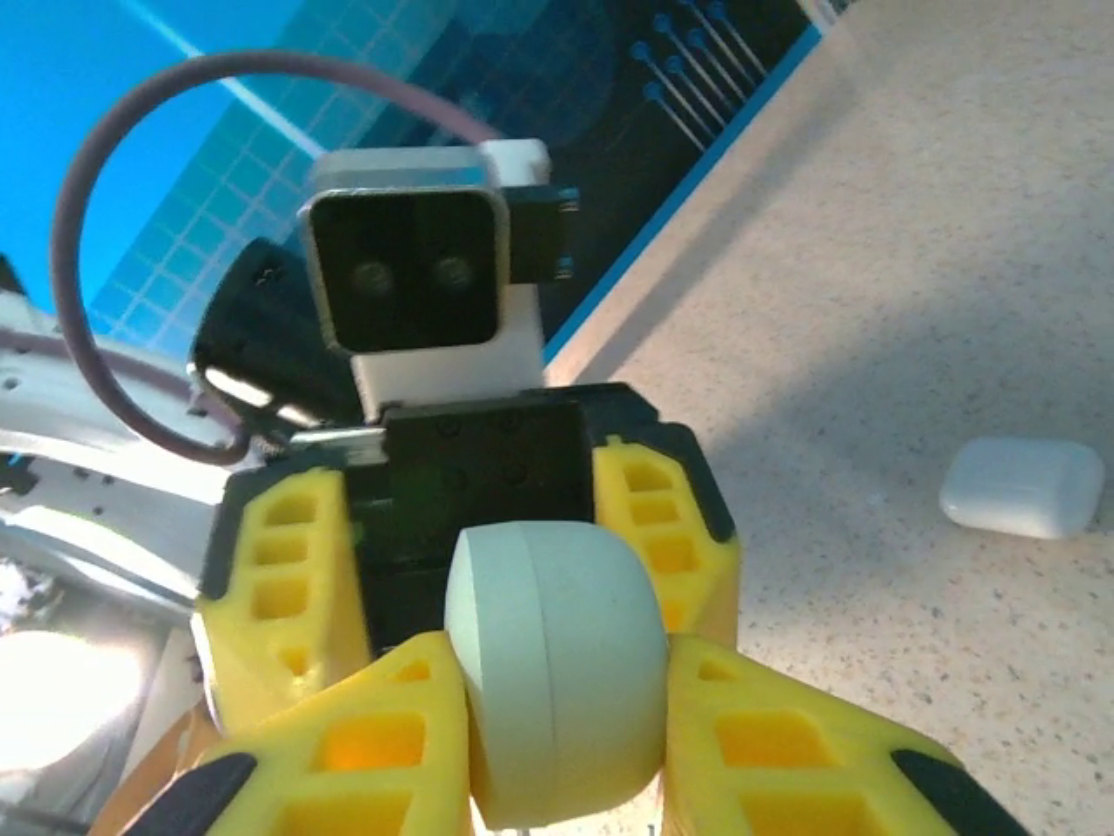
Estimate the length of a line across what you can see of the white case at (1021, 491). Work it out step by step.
Actual span ≈ 4.3 cm
Edges: (1017, 535), (1026, 439)
Span in pixels = √((1026 − 1017)² + (535 − 439)²) = 96 px
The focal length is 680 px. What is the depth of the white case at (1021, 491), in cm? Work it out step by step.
Distance = focal length × actual span / span in pixels = 680 × 4.3 / 96 = 30.5 cm
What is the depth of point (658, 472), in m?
0.157
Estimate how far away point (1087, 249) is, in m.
0.348
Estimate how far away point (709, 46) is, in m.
0.761
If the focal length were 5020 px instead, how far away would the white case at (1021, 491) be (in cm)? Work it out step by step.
Distance = focal length × actual span / span in pixels = 5020 × 4.3 / 96 = 224.9 cm
